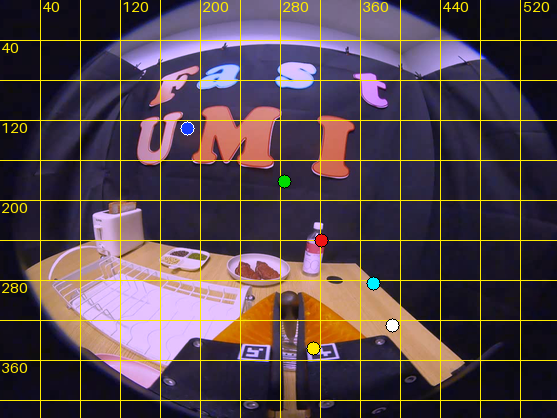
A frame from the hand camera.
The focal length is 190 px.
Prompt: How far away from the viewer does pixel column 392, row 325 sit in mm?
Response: I'd estimate 271 millimeters.

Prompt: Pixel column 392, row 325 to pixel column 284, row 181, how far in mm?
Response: ~622 millimeters

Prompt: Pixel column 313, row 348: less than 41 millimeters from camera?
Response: No.

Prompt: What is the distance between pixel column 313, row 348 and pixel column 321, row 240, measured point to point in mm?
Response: 501 millimeters or so.

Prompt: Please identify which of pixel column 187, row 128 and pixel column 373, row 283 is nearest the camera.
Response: Pixel column 373, row 283 is nearer the lens.

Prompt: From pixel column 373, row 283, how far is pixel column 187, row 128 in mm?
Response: Roughly 962 millimeters in a straight line.

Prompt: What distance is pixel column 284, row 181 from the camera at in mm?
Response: I'd estimate 697 millimeters.

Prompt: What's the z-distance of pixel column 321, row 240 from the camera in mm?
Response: Looks like 544 millimeters.

